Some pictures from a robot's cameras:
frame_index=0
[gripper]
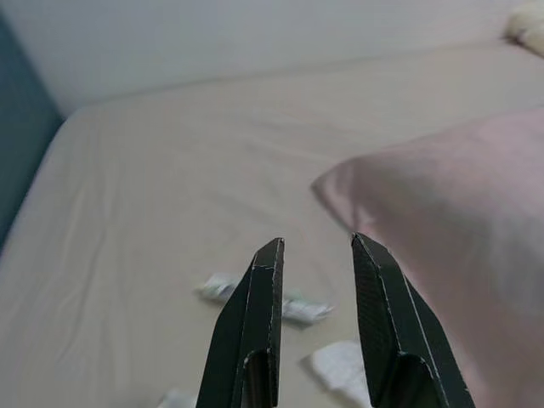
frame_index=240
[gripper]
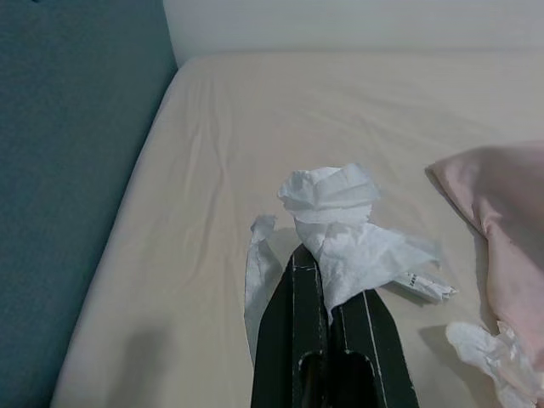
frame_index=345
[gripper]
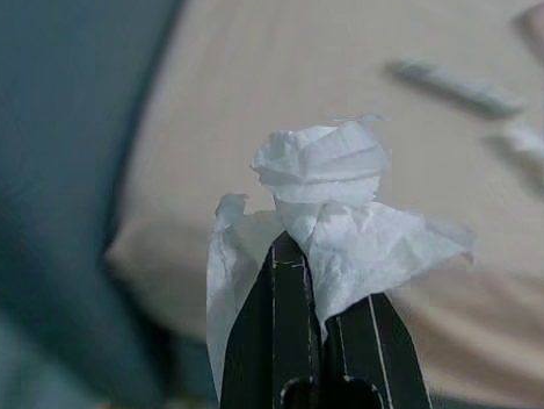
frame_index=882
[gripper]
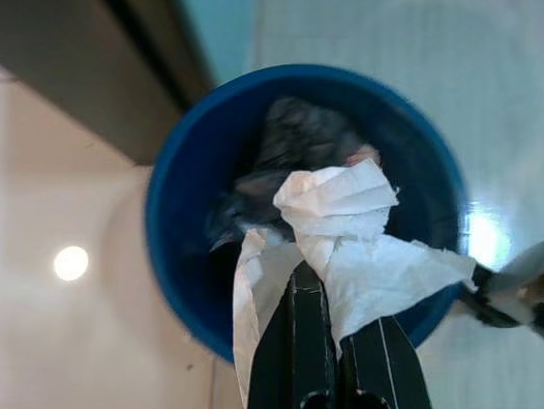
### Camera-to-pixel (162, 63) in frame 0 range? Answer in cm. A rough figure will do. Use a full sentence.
Relative to the camera, pixel (162, 63) in frame 0 sits at a depth of 82 cm.

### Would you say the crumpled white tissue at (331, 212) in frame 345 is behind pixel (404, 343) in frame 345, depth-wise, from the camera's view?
Yes

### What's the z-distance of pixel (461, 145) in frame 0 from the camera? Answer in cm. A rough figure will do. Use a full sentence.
Pixel (461, 145) in frame 0 sits 40 cm from the camera.

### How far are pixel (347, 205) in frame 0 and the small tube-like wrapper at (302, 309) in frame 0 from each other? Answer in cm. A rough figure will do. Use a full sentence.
Going straight from pixel (347, 205) in frame 0 to the small tube-like wrapper at (302, 309) in frame 0 covers 18 cm.

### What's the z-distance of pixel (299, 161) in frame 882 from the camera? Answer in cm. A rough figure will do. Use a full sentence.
The picture puts pixel (299, 161) in frame 882 at a depth of 46 cm.

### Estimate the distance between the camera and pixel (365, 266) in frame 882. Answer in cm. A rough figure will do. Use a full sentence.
Looking through the camera, pixel (365, 266) in frame 882 is about 9 cm away.

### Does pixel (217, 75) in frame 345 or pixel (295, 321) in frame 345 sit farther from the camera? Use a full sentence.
Between pixel (217, 75) in frame 345 and pixel (295, 321) in frame 345, the greater distance from the camera belongs to pixel (217, 75) in frame 345.

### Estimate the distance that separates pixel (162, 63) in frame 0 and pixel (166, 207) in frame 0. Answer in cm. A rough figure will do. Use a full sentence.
The vector from pixel (162, 63) in frame 0 to pixel (166, 207) in frame 0 has a length of 45 cm.

